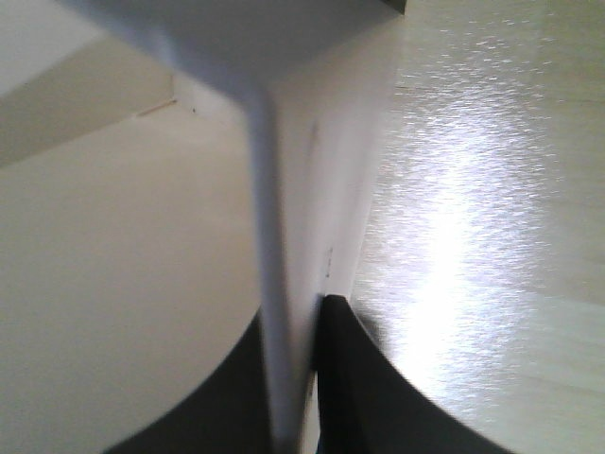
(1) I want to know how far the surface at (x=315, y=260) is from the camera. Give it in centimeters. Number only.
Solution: 13.7
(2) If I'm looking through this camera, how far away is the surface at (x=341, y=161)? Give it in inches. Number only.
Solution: 4.3
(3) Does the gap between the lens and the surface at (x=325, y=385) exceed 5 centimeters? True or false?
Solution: True
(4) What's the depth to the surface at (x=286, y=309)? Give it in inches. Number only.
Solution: 4.2
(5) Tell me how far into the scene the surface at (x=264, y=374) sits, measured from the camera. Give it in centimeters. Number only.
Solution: 8.2
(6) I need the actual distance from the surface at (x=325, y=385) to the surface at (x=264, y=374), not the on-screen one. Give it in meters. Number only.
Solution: 0.011
